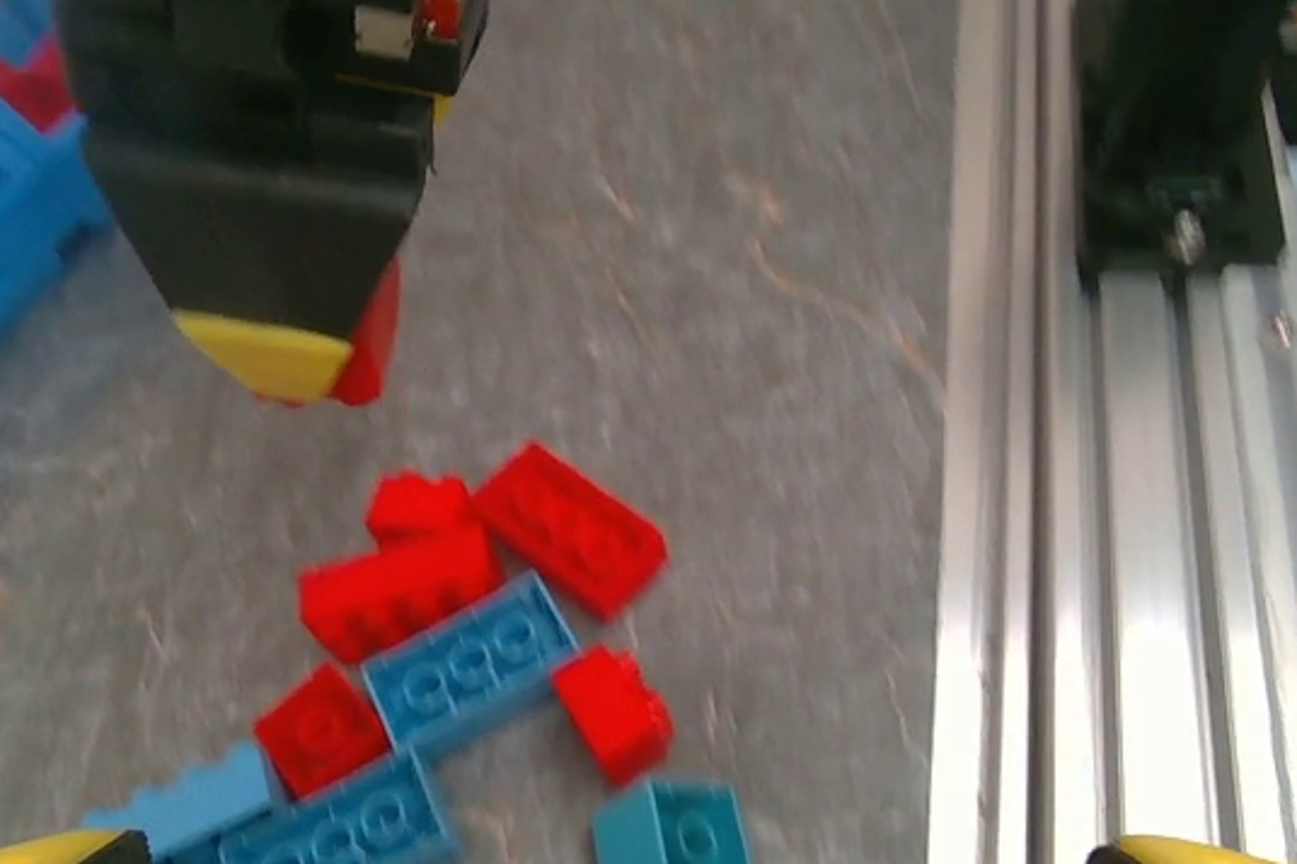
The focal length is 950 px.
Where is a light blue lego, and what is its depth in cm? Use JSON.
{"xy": [673, 855], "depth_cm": 25.8}
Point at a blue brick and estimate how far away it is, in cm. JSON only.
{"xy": [475, 669], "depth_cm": 30.5}
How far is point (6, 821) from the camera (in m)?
0.320
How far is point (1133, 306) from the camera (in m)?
0.360
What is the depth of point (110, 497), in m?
0.391
